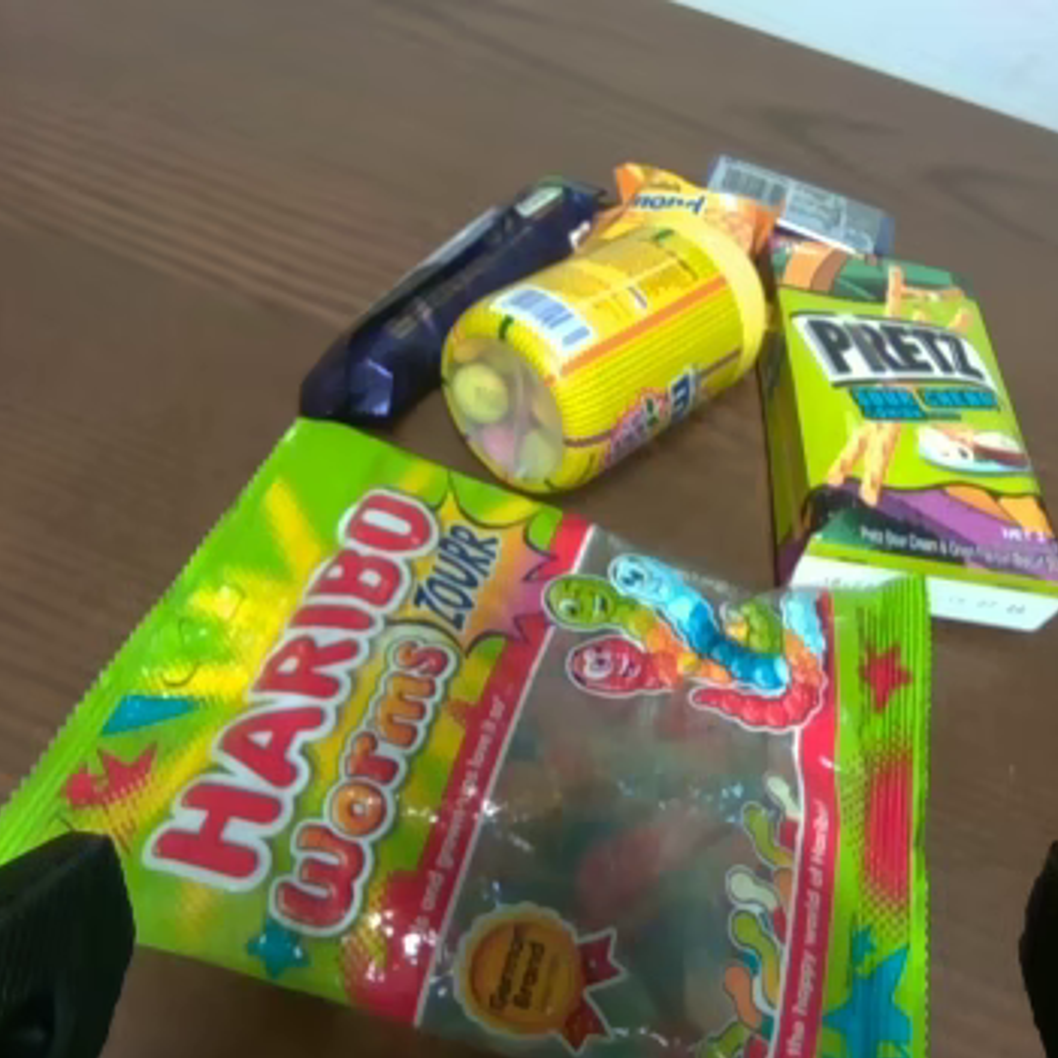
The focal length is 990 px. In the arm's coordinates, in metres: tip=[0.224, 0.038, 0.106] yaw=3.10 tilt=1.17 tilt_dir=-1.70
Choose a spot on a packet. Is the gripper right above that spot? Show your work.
Packet: pixel (497, 775)
Where the gripper would land: below the picture
Offset right in the picture ≈ 0.004 m
Offset up in the picture ≈ 0.062 m
Picture right, in the arm's axes = (cos(yaw), sin(yaw)) = (cos(3.10), sin(3.10)) = (-0.999, 0.042)
Picture up, in the arm's axes = (-sin(yaw), cos(yaw)) = (-0.042, -0.999)
Move = offset right × picture right + offset up × picture up = 0.004 × (-0.999, 0.042) + 0.062 × (-0.042, -0.999) = (-0.007, -0.062) m
Goal = tip + move = (0.224, 0.038) + (-0.007, -0.062) = (0.217, -0.024) m
Distance to move = √((-0.007)² + (-0.062)²) = 0.062 m
Lined up (within 0.02 m)? 0.062 ≥ 0.02, so no
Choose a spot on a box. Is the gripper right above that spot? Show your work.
Box: pixel (902, 464)
Where the gripper would land: below the picture
Offset right in the picture ≈ 0.114 m
Offset up in the picture ≈ 0.166 m
Picture right, in the arm's axes = (cos(yaw), sin(yaw)) = (cos(3.10), sin(3.10)) = (-0.999, 0.042)
Picture up, in the arm's axes = (-sin(yaw), cos(yaw)) = (-0.042, -0.999)
Move = offset right × picture right + offset up × picture up = 0.114 × (-0.999, 0.042) + 0.166 × (-0.042, -0.999) = (-0.121, -0.161) m
Goal = tip + move = (0.224, 0.038) + (-0.121, -0.161) = (0.103, -0.123) m
Distance to move = √((-0.121)² + (-0.161)²) = 0.201 m
Lined up (within 0.02 m)? 0.201 ≥ 0.02, so no
